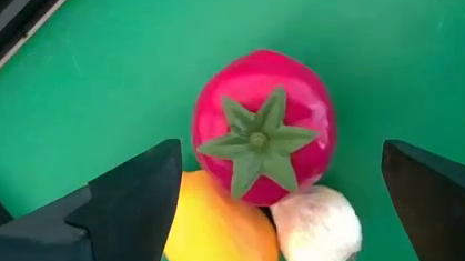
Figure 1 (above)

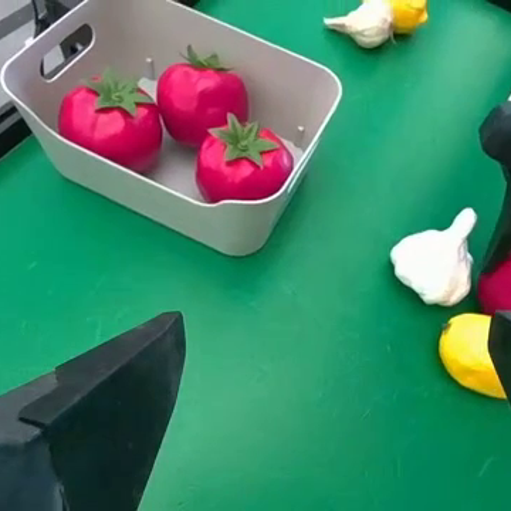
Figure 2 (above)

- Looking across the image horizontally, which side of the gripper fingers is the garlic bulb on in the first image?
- right
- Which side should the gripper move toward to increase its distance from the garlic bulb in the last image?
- left
